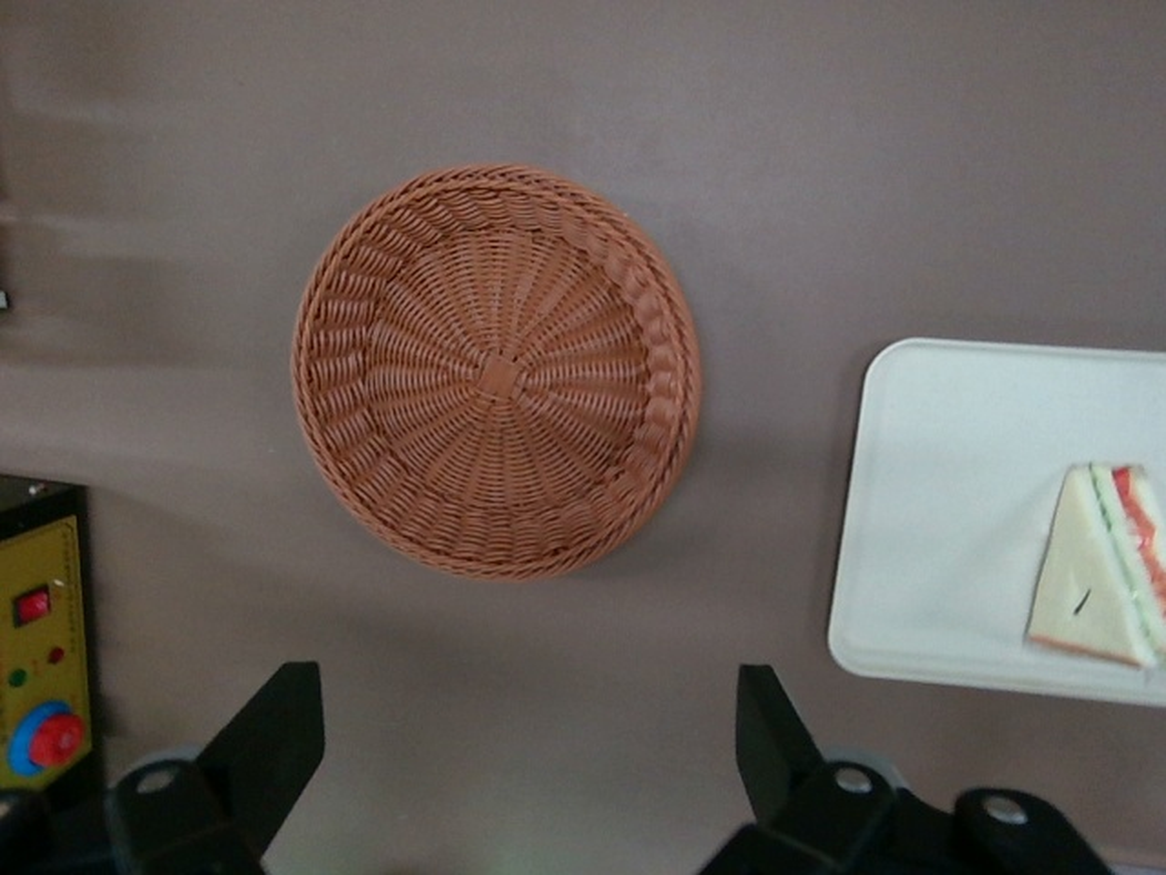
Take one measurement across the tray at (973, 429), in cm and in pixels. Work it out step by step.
Physical size ≈ 26.8 cm
Opposite edges: (996, 688), (1016, 346)
Apparent size = √((1016 − 996)² + (688 − 346)²) = 343 px
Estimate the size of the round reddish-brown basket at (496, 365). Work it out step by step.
Physical size ≈ 28.8 cm
Opposite edges: (497, 166), (497, 578)
Apparent size = 578 − 166 = 412 px
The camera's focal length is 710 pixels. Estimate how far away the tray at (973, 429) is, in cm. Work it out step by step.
Depth = focal length × physical size / apparent size = 710 × 26.8 / 343 = 55.5 cm
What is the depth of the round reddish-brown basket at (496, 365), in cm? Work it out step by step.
Depth = focal length × physical size / apparent size = 710 × 28.8 / 412 = 49.6 cm
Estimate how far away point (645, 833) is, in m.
0.623
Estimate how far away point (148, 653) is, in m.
0.639
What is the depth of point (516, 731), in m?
0.615
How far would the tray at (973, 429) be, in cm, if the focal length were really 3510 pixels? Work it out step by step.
Depth = focal length × physical size / apparent size = 3510 × 26.8 / 343 = 274.3 cm
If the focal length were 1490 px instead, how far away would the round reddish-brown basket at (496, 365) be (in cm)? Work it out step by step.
Depth = focal length × physical size / apparent size = 1490 × 28.8 / 412 = 104.2 cm
